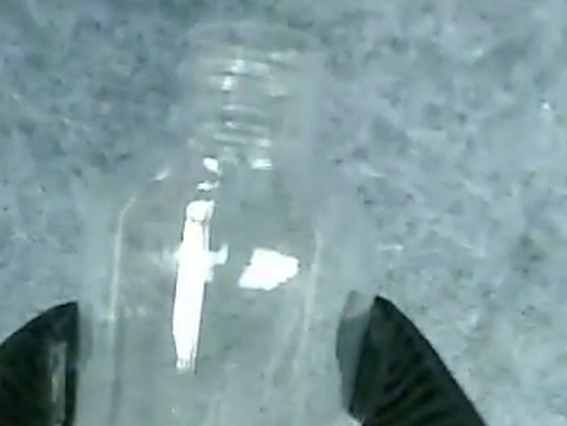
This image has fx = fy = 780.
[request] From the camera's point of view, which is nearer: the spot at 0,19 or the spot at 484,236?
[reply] Pretty sure it's the spot at 0,19.
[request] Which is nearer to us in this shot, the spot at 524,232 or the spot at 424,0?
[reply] The spot at 424,0 is in front.
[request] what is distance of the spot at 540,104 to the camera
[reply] I'd say 12.8 cm.
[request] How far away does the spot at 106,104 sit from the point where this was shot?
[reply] Its depth is about 12.9 cm.
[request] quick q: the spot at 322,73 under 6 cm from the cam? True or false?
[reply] false
